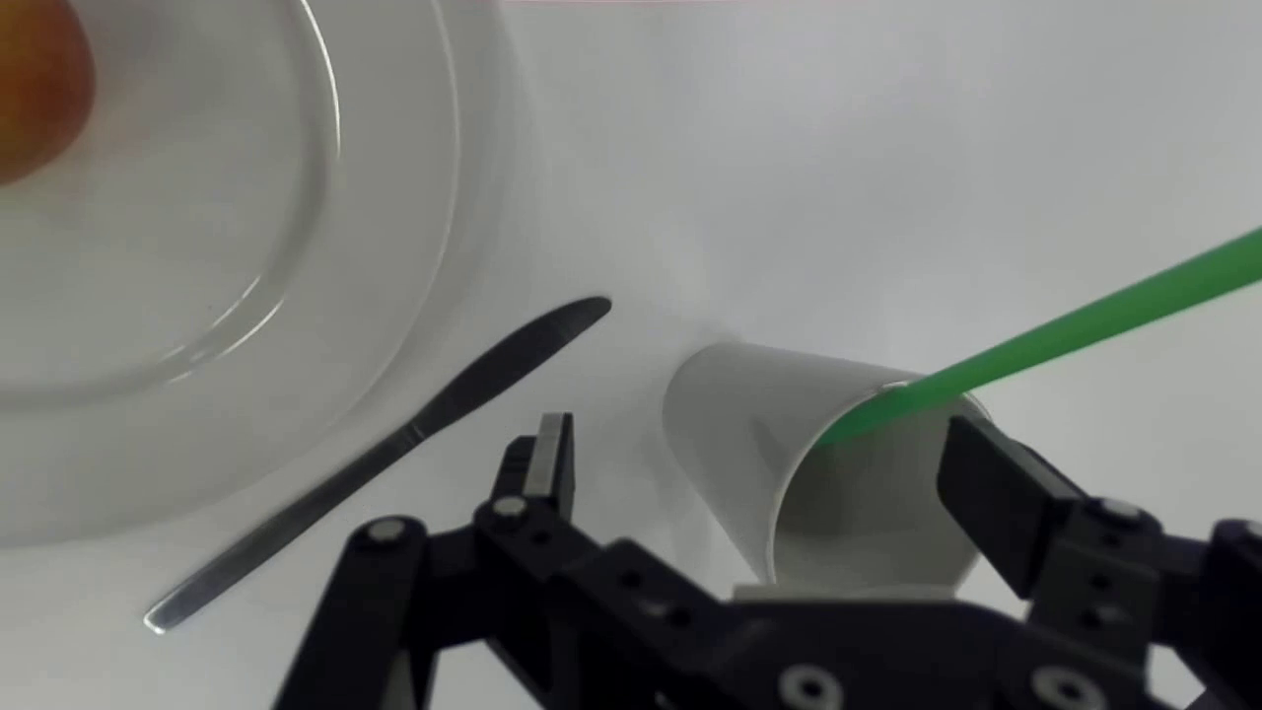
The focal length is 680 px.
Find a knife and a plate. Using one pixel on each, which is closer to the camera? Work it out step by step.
Knife: pixel (375, 461), depth ≈ 25.5 cm
Plate: pixel (393, 197), depth ≈ 21.7 cm
Comparison: 21.7 < 25.5
Answer: plate
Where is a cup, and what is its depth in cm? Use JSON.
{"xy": [743, 420], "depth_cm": 22.1}
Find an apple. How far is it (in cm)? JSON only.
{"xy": [38, 90], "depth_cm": 15.0}
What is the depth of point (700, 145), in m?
0.27
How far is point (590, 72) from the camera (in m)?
0.25
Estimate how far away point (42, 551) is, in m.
0.23
